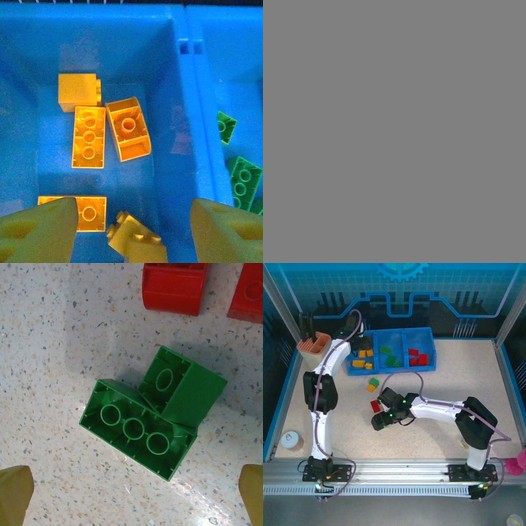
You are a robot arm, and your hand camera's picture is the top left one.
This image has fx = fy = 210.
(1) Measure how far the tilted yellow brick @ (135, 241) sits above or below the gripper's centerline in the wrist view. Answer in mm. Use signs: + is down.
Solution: +92
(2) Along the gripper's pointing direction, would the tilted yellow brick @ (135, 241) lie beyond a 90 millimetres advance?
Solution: no
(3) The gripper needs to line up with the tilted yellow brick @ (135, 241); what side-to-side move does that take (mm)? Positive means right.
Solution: +2
